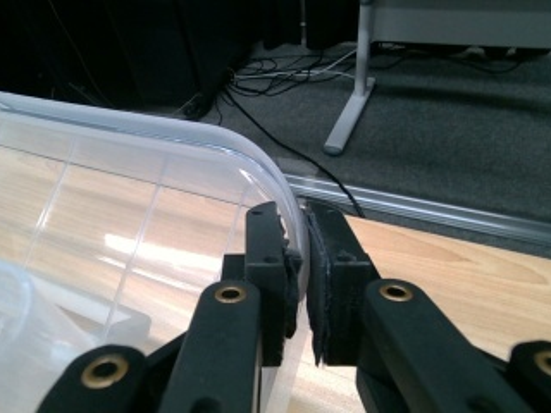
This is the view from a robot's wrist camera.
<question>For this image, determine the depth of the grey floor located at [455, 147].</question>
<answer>~1.319 meters</answer>
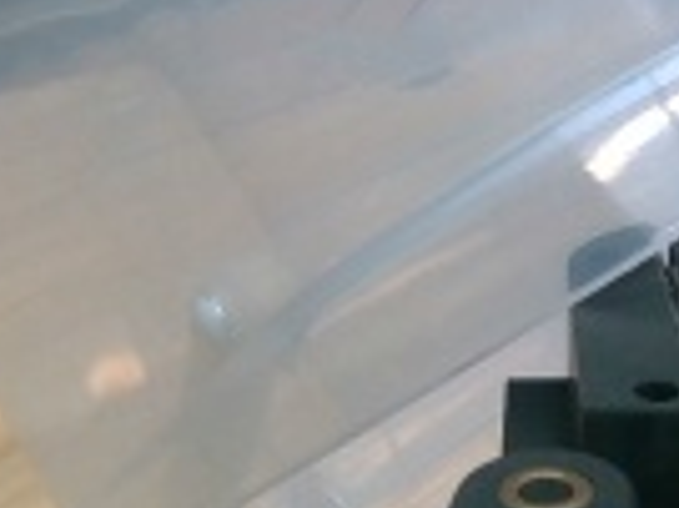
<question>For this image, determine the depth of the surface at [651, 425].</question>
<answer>~0.081 meters</answer>
